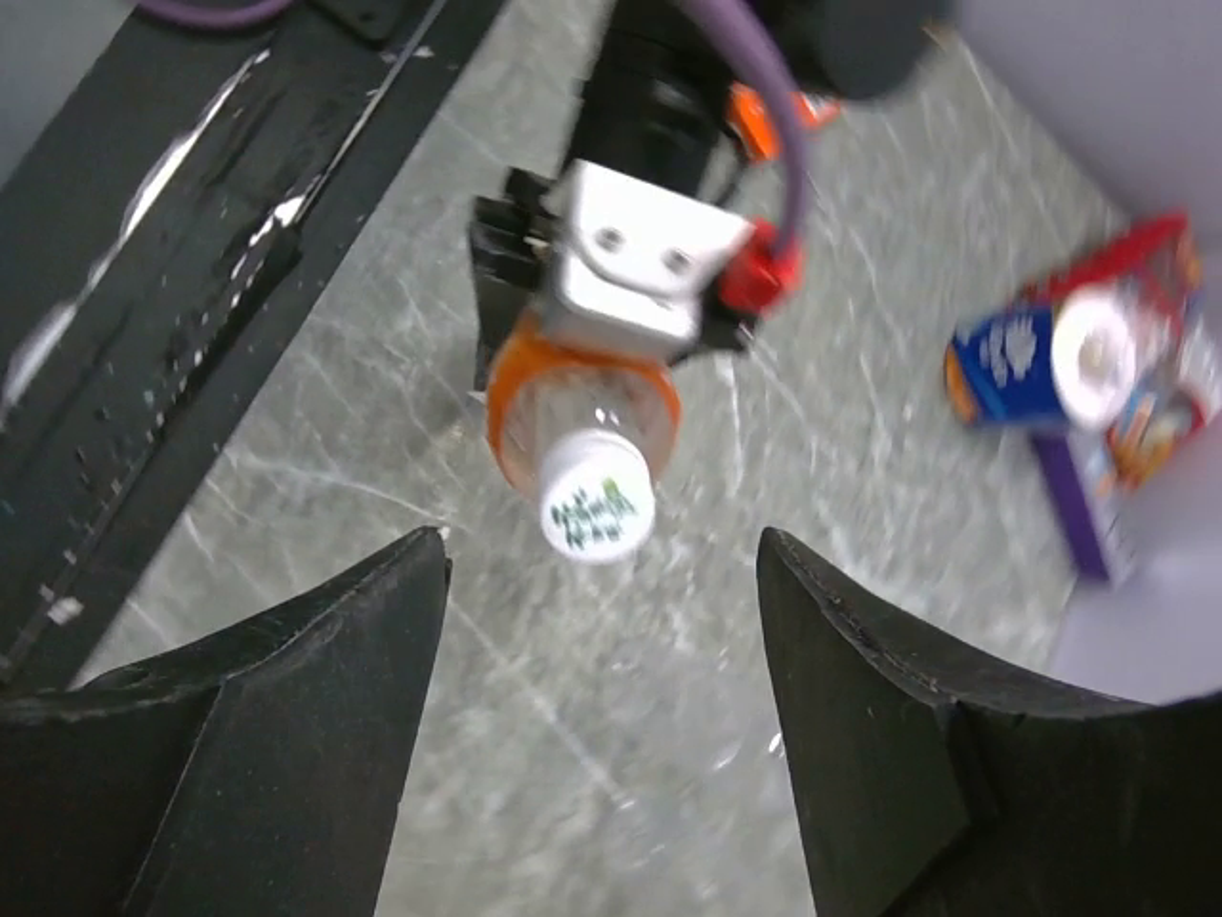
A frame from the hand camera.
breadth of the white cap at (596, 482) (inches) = 1.1
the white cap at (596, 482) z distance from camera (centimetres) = 18.7
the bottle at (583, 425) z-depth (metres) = 0.207
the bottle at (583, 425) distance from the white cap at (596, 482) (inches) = 1.0
